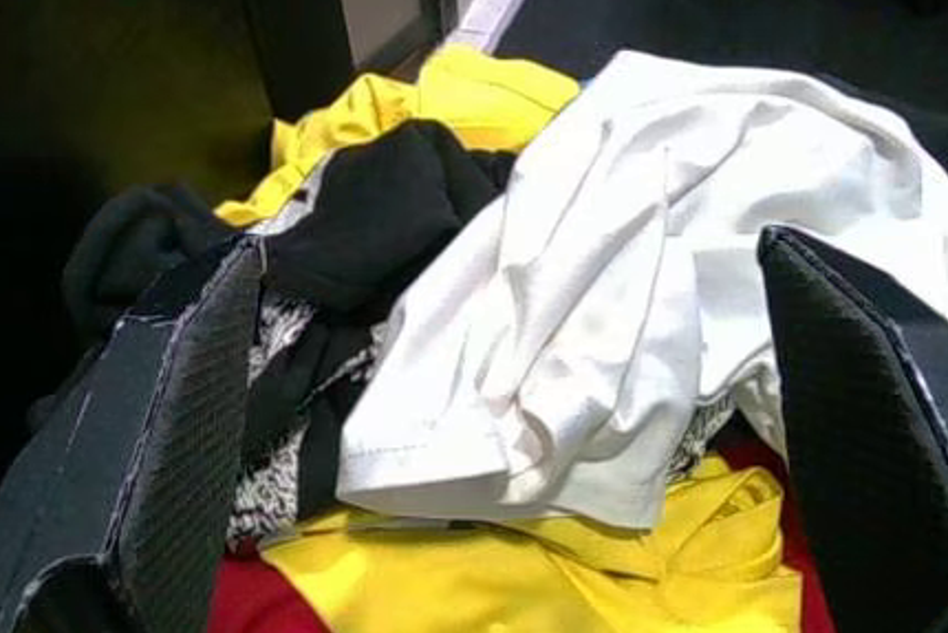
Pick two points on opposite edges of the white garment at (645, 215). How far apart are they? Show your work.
Physical span: about 12.6 cm
Opposite edges: (614, 59), (687, 427)
Span in the image = sqrt((687 - 614)^2 + (427 - 59)^2) = 375 px
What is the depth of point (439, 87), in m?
0.423
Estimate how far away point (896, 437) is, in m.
0.079
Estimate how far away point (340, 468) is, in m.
0.263
